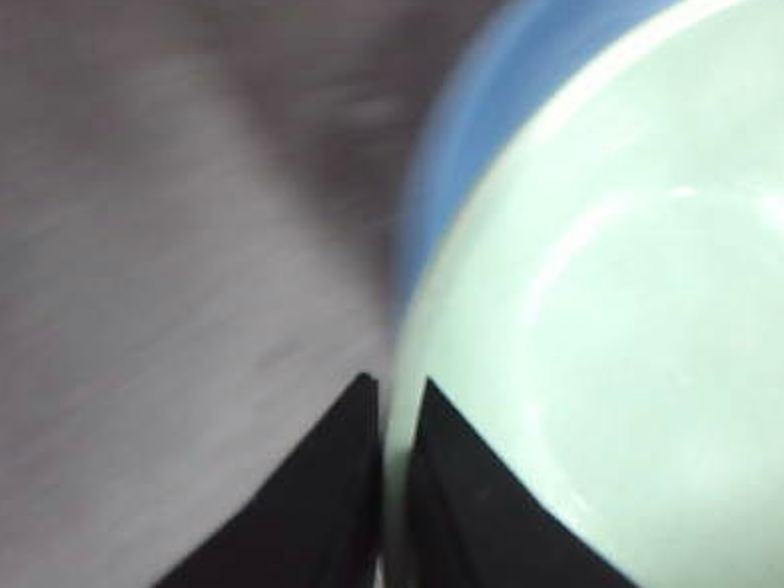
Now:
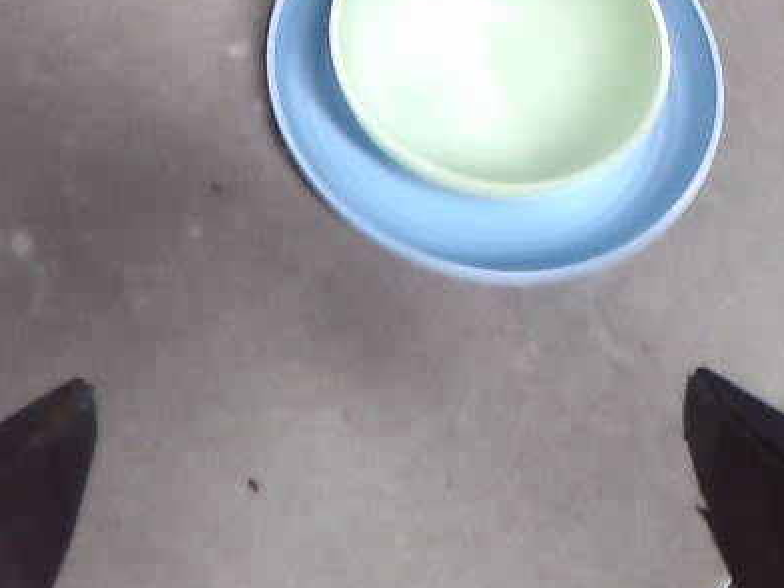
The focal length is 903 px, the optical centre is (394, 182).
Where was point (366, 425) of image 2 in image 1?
out of view
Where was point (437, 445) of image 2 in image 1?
out of view
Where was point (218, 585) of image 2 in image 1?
out of view
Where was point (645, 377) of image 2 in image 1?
out of view
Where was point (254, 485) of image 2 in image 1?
out of view
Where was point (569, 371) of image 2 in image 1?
out of view
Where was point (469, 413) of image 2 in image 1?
out of view
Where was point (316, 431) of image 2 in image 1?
out of view
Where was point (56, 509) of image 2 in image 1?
on the gripper
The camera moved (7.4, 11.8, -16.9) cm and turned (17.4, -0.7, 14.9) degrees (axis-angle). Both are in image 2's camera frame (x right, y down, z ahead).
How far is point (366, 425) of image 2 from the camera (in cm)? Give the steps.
In image 1: out of view, so can't triangulate
Depth by eye ≈ 35.6 cm
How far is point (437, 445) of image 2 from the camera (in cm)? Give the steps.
In image 1: out of view, so can't triangulate
Depth by eye ≈ 35.6 cm
